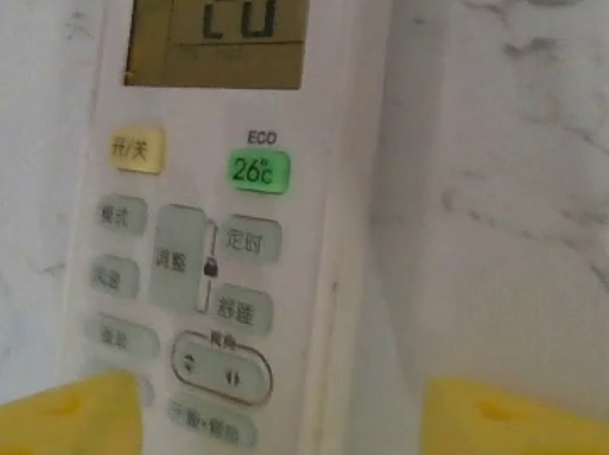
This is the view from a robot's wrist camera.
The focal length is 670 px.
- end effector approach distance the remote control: 1.0 inches
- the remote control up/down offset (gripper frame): up 1.2 inches
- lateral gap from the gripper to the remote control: left 0.3 inches
